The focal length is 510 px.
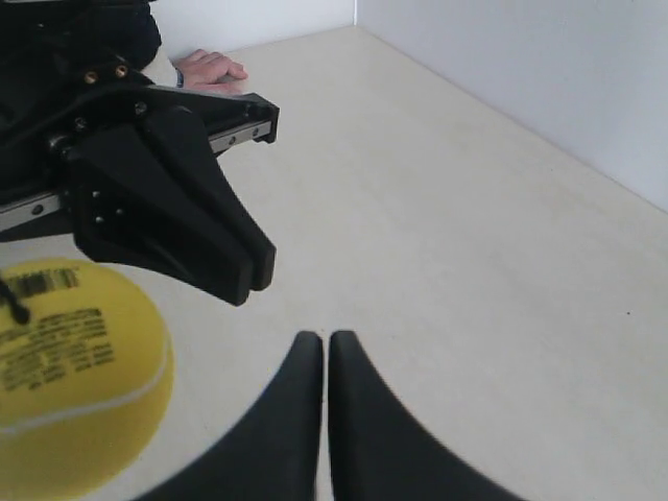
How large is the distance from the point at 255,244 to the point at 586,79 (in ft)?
1.568

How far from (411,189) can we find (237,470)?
0.498 meters

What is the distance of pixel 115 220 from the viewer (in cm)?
17.4

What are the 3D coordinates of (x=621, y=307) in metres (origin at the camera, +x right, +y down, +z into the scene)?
(0.230, 0.062, 0.414)

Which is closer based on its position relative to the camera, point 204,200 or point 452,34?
point 204,200

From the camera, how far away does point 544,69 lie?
1.833 ft

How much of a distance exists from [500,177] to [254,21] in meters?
0.489

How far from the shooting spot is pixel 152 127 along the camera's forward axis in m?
0.175

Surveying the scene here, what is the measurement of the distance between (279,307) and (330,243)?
8.9 centimetres

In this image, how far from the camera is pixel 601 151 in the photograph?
53.2 cm

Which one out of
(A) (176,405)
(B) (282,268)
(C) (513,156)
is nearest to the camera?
(A) (176,405)

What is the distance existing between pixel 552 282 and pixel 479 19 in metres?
0.347

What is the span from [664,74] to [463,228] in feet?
0.694

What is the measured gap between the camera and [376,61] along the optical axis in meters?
0.814

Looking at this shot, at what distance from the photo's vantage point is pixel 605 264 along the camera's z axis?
1.483 ft

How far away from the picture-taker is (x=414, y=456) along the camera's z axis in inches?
2.72

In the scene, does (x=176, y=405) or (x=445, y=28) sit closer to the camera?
(x=176, y=405)

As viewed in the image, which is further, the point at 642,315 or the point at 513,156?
the point at 513,156

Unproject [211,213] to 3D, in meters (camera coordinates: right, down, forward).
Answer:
(-0.039, -0.005, 0.164)

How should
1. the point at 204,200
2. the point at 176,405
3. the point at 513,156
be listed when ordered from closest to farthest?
1. the point at 204,200
2. the point at 176,405
3. the point at 513,156

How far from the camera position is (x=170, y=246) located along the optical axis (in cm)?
16.8

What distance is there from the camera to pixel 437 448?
0.072 m

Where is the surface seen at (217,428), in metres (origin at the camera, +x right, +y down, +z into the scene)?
(-0.077, 0.132, 0.344)
